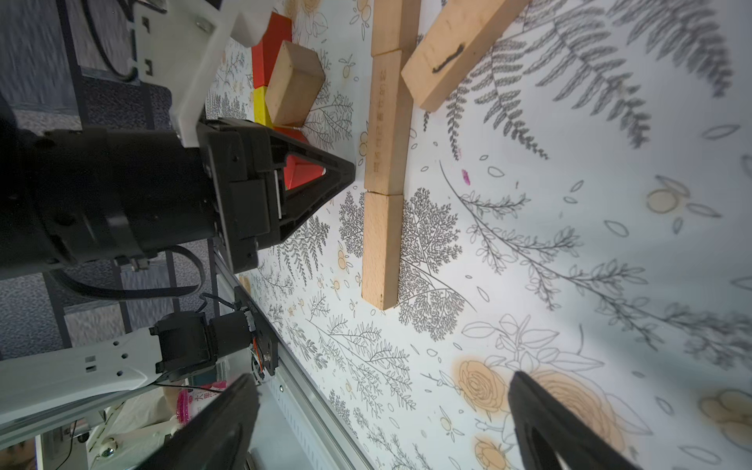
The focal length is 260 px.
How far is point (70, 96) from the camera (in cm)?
48.3
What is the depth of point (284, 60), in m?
0.214
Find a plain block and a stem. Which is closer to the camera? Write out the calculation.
Plain block: pixel (294, 87), depth ≈ 22.0 cm
Stem: pixel (384, 171), depth ≈ 16.4 cm
Compare the depths: 16.4 < 22.0
Closer to the camera: stem
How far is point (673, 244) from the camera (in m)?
0.088
